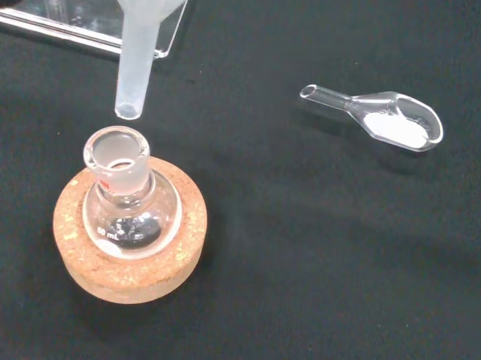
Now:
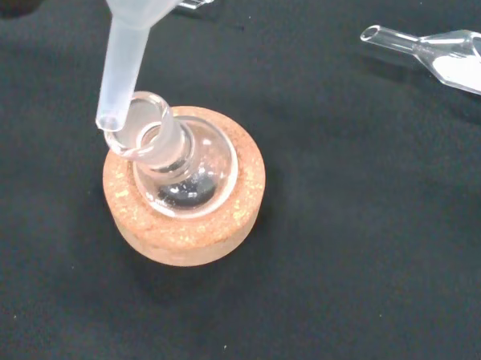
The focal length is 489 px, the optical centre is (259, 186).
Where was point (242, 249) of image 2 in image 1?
[184, 288]
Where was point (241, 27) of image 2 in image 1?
[192, 81]
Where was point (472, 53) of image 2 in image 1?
[396, 111]
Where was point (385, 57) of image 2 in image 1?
[322, 112]
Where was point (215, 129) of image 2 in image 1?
[162, 177]
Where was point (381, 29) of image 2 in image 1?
[317, 88]
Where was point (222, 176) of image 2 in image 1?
[167, 220]
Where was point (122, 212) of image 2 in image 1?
[70, 253]
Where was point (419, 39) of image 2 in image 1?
[351, 98]
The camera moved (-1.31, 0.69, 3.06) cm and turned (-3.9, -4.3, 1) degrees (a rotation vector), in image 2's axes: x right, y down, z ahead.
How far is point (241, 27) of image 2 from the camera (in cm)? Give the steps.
Same point in image 1: (192, 81)
Lens distortion: small
Without the rotation = (192, 81) rotated by (3.9, 4.3, -1) degrees = (226, 47)
Shift in y = 47 − 27 = 20 px
Pixels from centre = 47 − 186 = -139 px
Depth = (focal length × move down − pixels from centre × move ahead) ÷ shift = (489 × 0.69 − (-139) × 3.06) ÷ 20 = (337.41 − (-425.34)) ÷ 20 = 762.75 ÷ 20 = 38.1 cm
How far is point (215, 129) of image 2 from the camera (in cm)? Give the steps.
Same point in image 1: (162, 177)
Lens distortion: small
Without the rotation = (162, 177) rotated by (3.9, 4.3, -1) degrees = (199, 145)
Shift in x = 199 − 215 = -16 px
Pixels from centre = 199 − 259 = -60 px
Depth = (focal length × move right − pixels from centre × move ahead) ÷ shift = (489 × (-1.31) − (-60) × 3.06) ÷ (-16) = (-640.59 − (-183.6)) ÷ (-16) = -456.99 ÷ (-16) = 28.6 cm
